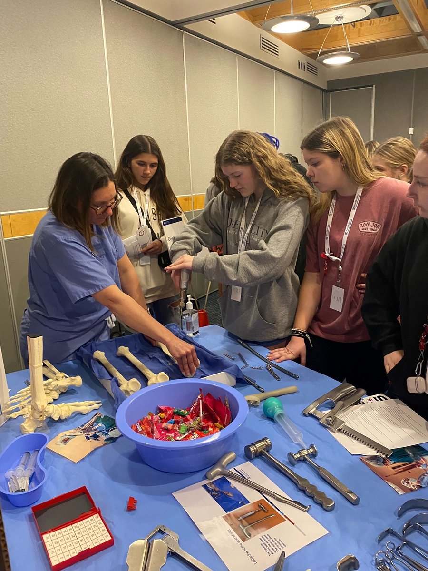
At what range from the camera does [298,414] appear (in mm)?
1249

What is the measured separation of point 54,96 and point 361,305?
7.80 feet

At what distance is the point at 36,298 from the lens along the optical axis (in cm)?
166

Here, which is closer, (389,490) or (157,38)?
(389,490)

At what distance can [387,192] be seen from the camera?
5.20ft

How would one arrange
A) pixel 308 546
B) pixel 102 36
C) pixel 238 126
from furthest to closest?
pixel 238 126, pixel 102 36, pixel 308 546

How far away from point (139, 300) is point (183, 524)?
124cm

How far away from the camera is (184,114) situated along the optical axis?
3996 mm

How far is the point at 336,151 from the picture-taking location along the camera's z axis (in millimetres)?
1574

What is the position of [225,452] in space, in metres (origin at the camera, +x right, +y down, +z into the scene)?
(0.03, 0.43, 1.07)

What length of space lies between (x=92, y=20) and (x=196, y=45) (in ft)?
4.38

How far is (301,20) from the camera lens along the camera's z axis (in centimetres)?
358

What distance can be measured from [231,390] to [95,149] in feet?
8.33

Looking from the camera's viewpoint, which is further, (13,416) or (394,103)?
(394,103)

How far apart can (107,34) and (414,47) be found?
196 inches

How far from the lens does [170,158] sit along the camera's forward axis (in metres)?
3.92

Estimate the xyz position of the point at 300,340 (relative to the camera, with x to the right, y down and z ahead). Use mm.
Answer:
(351, 223, 1685)

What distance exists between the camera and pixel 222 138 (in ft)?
15.0

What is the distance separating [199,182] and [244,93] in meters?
1.35

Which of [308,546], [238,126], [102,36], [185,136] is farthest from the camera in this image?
[238,126]

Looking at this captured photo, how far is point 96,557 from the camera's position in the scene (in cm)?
81

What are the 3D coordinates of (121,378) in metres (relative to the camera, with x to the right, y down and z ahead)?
(-0.31, 0.31, 1.40)
